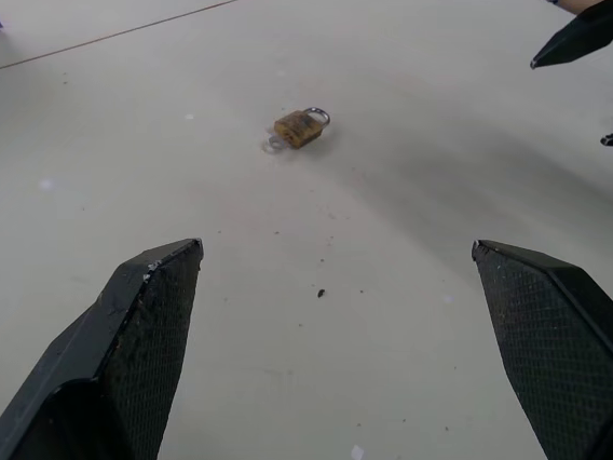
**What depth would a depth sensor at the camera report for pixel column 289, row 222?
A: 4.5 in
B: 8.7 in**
B

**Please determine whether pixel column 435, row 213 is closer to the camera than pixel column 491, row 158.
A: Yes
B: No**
A

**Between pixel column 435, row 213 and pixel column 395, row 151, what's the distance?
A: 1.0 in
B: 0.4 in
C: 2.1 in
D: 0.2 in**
C

